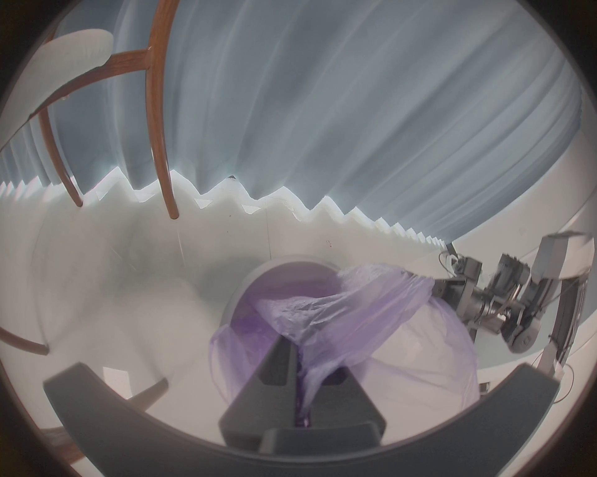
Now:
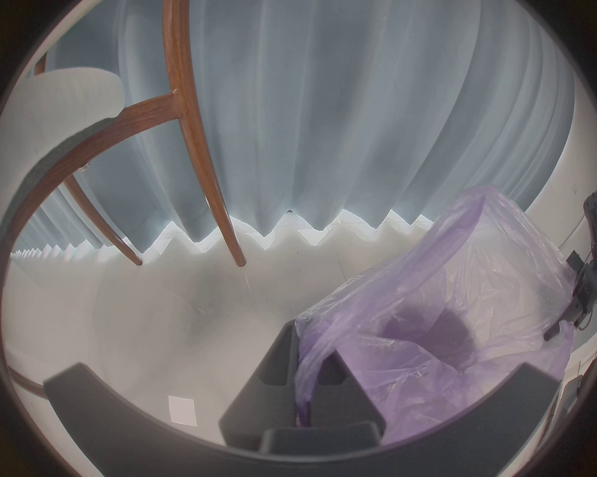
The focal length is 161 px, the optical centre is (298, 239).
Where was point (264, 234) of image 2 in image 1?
[201, 192]
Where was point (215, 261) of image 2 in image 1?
[151, 211]
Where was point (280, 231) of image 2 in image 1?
[219, 193]
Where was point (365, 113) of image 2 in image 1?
[313, 100]
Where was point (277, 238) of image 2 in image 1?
[214, 199]
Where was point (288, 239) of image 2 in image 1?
[224, 202]
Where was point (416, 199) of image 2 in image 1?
[354, 193]
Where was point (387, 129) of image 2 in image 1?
[337, 121]
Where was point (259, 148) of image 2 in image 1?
[210, 109]
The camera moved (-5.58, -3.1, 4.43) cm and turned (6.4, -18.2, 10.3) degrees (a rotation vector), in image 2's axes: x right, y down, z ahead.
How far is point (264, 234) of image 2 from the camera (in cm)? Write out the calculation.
Match in image 1: (201, 192)
Lens distortion: too large to triangulate
Depth ≈ 48.2 cm
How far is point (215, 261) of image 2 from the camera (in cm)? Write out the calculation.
Match in image 1: (151, 211)
Lens distortion: too large to triangulate
Depth ≈ 44.8 cm
